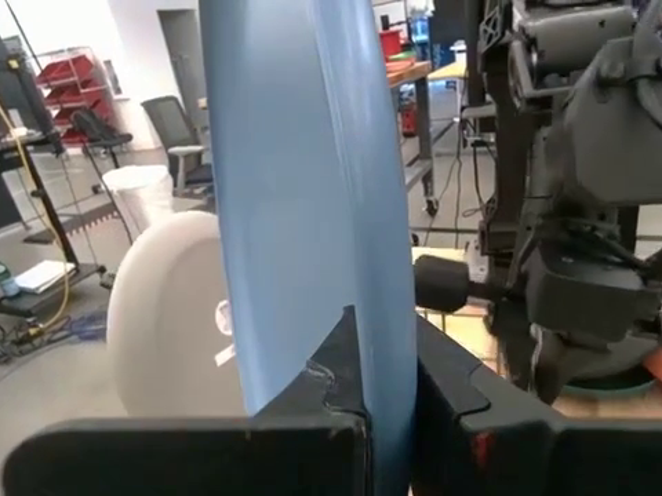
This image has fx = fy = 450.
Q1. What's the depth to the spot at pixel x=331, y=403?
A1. Around 6.2 cm.

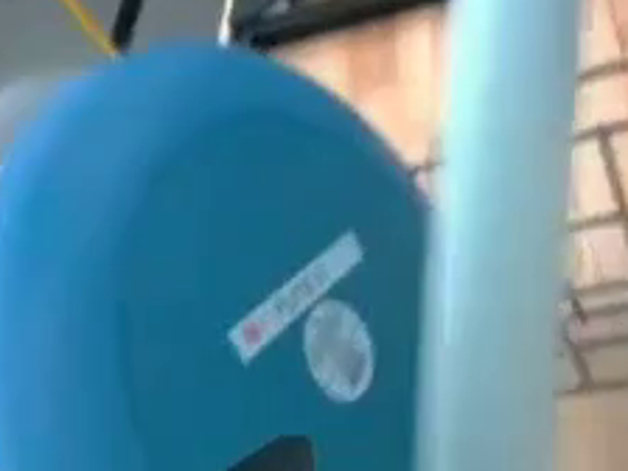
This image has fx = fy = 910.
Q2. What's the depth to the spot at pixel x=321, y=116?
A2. Around 38.3 cm.

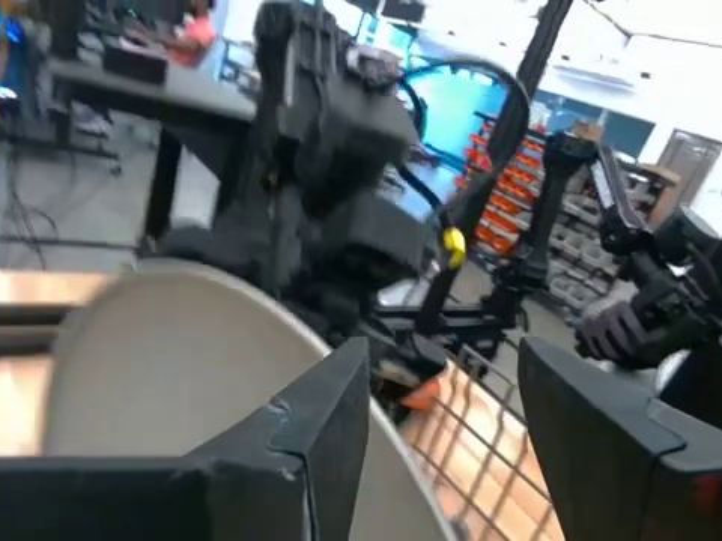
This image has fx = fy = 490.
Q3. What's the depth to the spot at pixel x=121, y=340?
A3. Around 18.9 cm.

